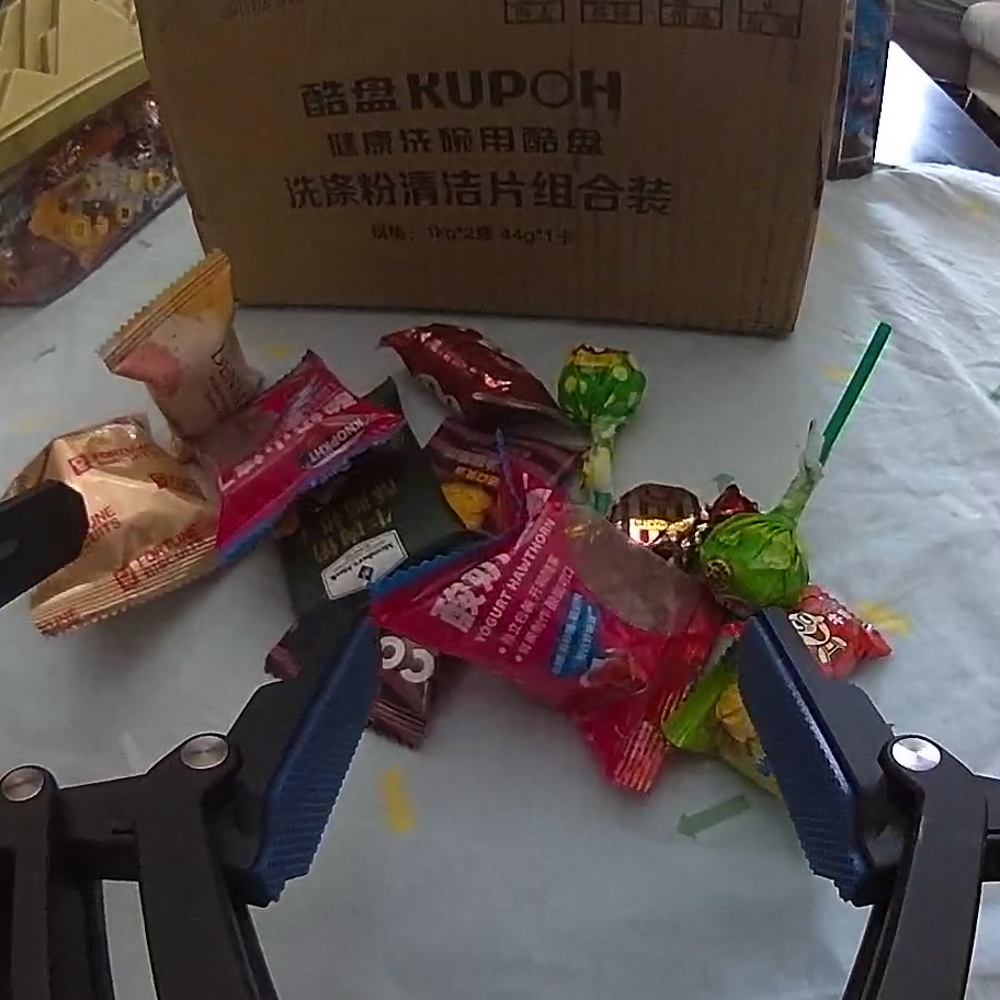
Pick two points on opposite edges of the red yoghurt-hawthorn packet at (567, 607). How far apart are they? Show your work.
Physical size ≈ 3.7 cm
Edge pixels: (518, 683), (618, 532)
Size in pixels = √((618 - 518)² + (683 - 532)²) = 181 px
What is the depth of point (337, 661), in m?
0.093
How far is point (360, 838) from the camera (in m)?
0.119
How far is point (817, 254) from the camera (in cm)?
26.6
